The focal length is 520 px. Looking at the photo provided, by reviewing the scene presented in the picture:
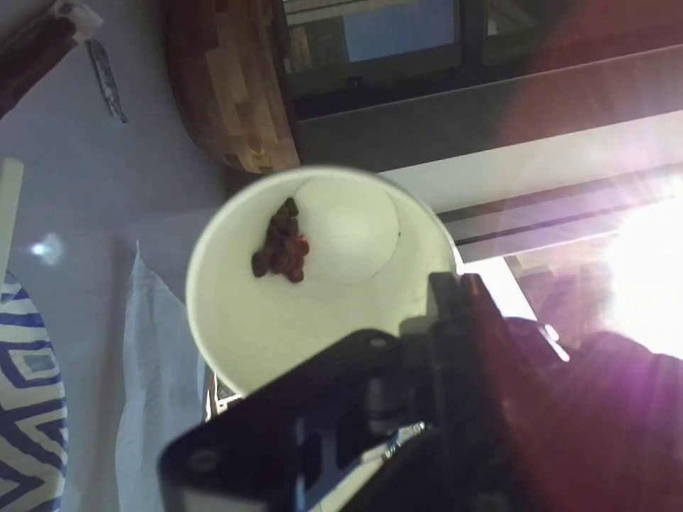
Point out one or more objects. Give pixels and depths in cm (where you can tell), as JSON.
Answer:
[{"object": "clear packet", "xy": [3, 78]}, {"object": "small silvery strip", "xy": [106, 81], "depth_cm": 48.8}, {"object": "table", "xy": [74, 185], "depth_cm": 39.4}, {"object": "wooden bowl", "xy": [232, 85], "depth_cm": 66.0}, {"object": "cup", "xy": [323, 313], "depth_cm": 23.0}]

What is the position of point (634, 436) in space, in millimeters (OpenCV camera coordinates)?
(47, 29, 82)

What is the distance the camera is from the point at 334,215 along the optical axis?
227 millimetres

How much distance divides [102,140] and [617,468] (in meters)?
0.475

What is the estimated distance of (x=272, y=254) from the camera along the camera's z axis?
226mm

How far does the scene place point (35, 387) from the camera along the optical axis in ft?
0.846

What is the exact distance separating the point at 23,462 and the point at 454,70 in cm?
107.5

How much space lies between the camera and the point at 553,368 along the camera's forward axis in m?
0.103

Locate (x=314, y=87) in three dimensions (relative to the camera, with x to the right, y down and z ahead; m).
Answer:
(-0.057, -0.366, 1.134)

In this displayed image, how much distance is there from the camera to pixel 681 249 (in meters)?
1.037

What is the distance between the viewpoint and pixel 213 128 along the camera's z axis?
710mm

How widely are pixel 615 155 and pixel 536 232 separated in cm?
20.7

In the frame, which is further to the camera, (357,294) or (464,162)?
(464,162)

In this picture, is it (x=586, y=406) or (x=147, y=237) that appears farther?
(x=147, y=237)

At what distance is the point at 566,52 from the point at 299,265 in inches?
44.83

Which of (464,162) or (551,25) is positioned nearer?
(464,162)

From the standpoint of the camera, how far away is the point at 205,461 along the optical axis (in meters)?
0.084

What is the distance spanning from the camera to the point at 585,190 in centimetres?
103.8
